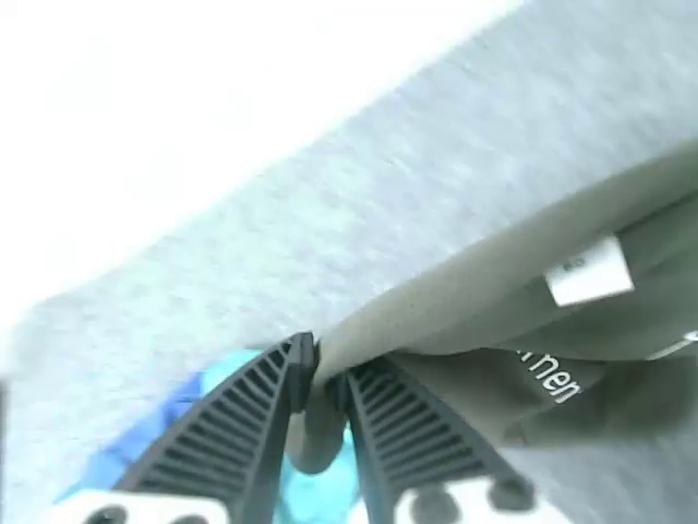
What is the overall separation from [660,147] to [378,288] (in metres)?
0.24

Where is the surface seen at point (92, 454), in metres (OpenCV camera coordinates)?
(-0.244, 0.183, 0.473)

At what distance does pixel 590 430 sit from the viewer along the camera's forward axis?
31.0 cm

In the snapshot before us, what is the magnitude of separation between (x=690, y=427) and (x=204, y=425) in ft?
1.01

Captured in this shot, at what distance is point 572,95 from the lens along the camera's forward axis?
1.355 feet

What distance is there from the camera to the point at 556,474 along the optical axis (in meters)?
0.31

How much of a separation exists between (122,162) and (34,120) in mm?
81

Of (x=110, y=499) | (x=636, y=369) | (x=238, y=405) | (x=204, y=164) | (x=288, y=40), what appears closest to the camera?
(x=110, y=499)

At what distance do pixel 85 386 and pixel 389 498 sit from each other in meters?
0.52

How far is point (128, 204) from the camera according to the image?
532mm

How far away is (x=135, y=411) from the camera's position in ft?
1.55

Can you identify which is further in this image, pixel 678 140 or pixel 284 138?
pixel 284 138

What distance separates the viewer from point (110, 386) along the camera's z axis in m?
0.50

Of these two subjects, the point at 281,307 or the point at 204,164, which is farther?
the point at 204,164

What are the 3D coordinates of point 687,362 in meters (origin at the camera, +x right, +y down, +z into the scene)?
(0.207, 0.061, 0.299)

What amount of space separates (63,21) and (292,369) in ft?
1.32

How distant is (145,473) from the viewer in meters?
0.08

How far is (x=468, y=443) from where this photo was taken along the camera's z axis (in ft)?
0.29

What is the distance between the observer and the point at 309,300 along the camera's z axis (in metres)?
0.44

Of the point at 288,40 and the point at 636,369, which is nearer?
the point at 636,369

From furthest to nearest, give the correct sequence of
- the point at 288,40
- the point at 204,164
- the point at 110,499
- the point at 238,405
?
the point at 204,164, the point at 288,40, the point at 238,405, the point at 110,499

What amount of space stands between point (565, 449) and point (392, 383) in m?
0.26

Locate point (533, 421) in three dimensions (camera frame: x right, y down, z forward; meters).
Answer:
(0.122, 0.104, 0.324)
